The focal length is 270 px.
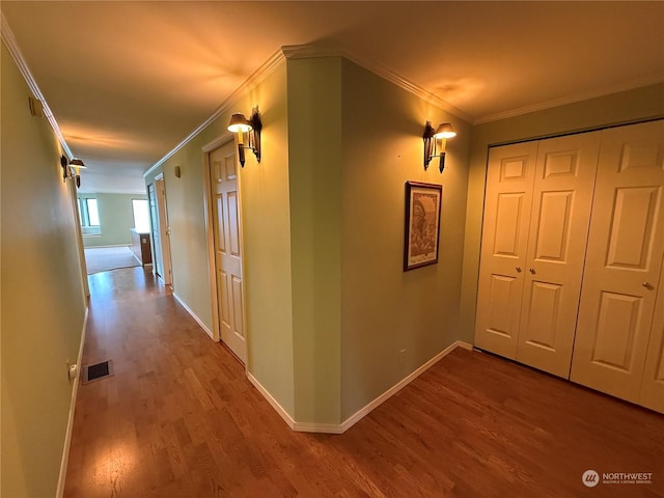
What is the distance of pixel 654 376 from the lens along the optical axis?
193cm

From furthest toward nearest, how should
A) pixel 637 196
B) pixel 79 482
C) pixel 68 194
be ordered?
pixel 68 194 > pixel 637 196 > pixel 79 482

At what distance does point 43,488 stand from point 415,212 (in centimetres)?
250

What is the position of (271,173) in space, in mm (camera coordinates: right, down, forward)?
(-398, -494, 1771)

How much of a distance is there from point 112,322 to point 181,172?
7.09ft

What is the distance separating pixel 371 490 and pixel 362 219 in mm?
1505

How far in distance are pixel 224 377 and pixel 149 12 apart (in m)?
2.50

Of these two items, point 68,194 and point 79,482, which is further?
point 68,194

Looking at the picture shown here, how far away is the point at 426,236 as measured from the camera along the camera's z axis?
88.4 inches

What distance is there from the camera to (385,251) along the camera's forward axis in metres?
1.92

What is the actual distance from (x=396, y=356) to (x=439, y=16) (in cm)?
213

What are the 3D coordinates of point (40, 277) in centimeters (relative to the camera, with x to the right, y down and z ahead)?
(-165, 16, 153)

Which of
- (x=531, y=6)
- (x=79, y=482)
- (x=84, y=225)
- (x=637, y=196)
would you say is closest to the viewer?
(x=531, y=6)

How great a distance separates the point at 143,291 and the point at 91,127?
3049 millimetres

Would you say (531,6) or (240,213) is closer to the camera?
(531,6)

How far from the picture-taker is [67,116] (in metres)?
2.50

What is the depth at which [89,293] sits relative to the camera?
469 centimetres

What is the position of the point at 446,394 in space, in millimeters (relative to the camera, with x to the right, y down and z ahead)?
(919, 1169, 2162)

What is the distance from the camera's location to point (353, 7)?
118 cm

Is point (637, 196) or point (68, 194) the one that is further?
point (68, 194)

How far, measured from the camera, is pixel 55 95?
6.75 feet

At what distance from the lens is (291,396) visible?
73.0 inches

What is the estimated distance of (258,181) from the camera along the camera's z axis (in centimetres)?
191
